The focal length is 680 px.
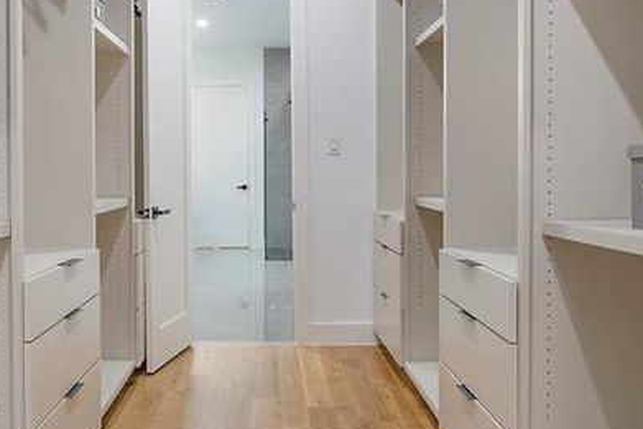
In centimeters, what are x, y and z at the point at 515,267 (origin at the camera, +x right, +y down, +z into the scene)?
(51, 14, 190)

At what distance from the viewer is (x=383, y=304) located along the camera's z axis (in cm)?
364

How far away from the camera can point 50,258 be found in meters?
1.93

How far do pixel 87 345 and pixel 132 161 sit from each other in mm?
1085

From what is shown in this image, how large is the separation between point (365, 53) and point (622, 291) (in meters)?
2.46

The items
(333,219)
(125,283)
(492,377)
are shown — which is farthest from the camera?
(333,219)

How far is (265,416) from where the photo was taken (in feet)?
8.78

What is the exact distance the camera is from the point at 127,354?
3.08 meters

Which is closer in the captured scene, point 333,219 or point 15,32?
point 15,32

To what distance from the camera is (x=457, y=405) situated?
7.30ft

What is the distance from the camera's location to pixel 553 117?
168 centimetres

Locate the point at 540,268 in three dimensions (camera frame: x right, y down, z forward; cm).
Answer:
(51, 12, 168)

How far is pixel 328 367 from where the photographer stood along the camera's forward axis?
3436mm

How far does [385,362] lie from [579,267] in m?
1.99

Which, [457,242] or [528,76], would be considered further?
[457,242]

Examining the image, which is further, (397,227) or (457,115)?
(397,227)

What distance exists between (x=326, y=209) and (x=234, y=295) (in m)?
1.89

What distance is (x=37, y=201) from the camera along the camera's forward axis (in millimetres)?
2133

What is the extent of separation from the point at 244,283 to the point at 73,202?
13.2ft

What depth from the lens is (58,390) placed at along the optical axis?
6.05 feet

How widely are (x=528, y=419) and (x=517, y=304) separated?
27cm

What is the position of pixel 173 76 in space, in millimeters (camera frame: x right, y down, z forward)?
(-737, -684, 3283)

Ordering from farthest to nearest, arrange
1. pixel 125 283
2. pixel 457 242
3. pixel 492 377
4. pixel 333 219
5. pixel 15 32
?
pixel 333 219 → pixel 125 283 → pixel 457 242 → pixel 492 377 → pixel 15 32
